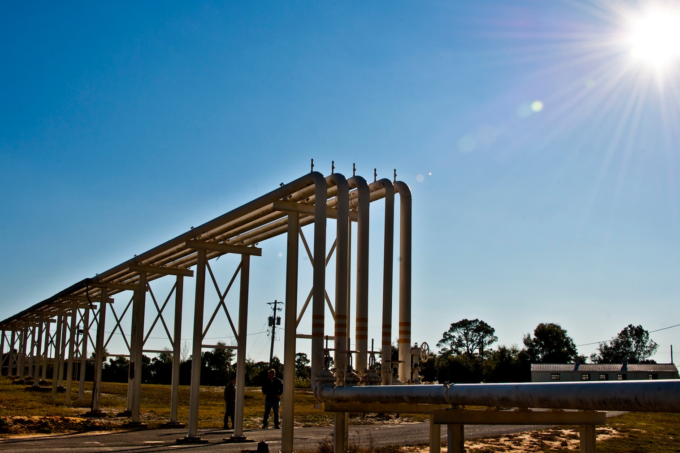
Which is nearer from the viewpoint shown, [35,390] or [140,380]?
[140,380]

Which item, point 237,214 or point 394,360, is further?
point 237,214

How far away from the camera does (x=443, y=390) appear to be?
25.7ft

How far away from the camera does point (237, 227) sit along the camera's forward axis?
1769 centimetres

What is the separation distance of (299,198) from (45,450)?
845 centimetres

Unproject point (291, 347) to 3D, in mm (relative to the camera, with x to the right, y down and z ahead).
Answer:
(-1074, 2656, 14990)

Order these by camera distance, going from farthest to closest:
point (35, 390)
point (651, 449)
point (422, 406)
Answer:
point (35, 390) → point (651, 449) → point (422, 406)

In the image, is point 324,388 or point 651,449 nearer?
point 324,388

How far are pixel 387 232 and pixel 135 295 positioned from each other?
14847 millimetres

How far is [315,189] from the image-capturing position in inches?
505

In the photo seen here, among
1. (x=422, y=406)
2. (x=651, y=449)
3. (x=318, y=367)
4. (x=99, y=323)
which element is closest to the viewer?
(x=422, y=406)

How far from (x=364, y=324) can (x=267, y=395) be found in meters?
11.6

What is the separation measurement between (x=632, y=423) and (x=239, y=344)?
20475 millimetres

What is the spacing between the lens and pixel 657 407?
550 cm

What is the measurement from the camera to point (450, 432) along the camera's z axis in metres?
7.46

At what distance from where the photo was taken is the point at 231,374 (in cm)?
2254

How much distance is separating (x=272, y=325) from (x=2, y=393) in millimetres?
26021

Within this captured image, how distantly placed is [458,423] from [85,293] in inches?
1073

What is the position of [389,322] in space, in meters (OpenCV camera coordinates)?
(0.88, 1.72, 12.21)

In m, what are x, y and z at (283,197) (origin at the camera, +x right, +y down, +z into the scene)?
(-1.20, -0.61, 14.49)

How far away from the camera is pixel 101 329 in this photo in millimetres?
29147

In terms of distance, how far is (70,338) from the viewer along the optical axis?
33947mm

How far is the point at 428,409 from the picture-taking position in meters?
9.58
